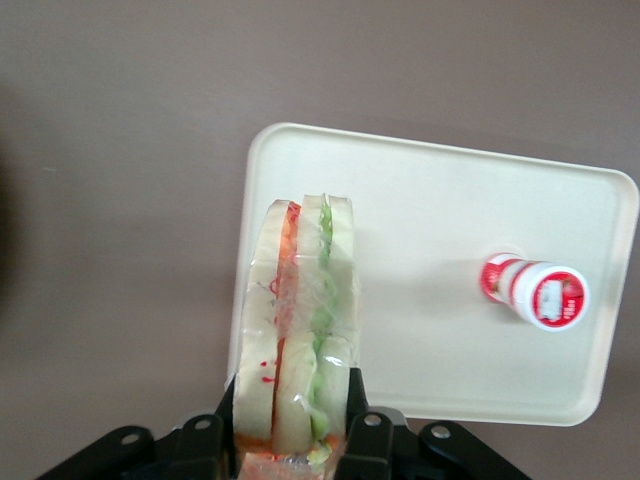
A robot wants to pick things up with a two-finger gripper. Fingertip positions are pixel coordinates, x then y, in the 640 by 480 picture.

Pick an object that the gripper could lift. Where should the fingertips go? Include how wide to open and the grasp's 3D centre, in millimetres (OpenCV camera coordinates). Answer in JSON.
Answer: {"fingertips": [[517, 330], [548, 250]], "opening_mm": 73, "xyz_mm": [179, 38, 330]}

